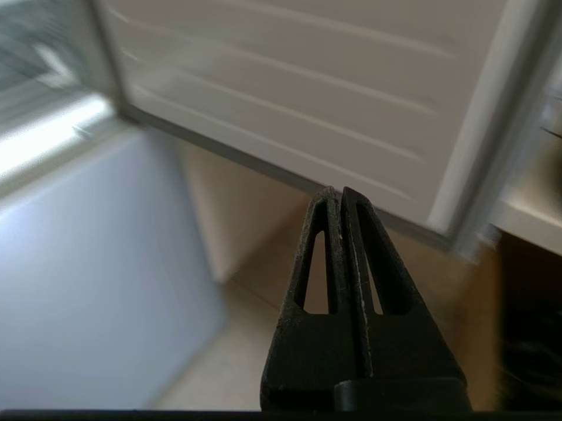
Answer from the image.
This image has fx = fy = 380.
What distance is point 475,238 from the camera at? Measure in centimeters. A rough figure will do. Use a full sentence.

The depth of point 475,238 is 42 centimeters.

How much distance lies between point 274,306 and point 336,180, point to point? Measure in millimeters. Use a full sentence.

Taking depth into account, point 274,306 and point 336,180 are 942 millimeters apart.

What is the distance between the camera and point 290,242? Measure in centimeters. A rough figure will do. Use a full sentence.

Point 290,242 lies at roughly 152 centimeters from the camera.

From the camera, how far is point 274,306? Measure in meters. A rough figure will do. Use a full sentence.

Relative to the camera, point 274,306 sits at a depth of 1.34 meters.

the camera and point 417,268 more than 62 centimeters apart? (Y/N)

Y

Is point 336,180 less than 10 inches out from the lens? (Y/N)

N

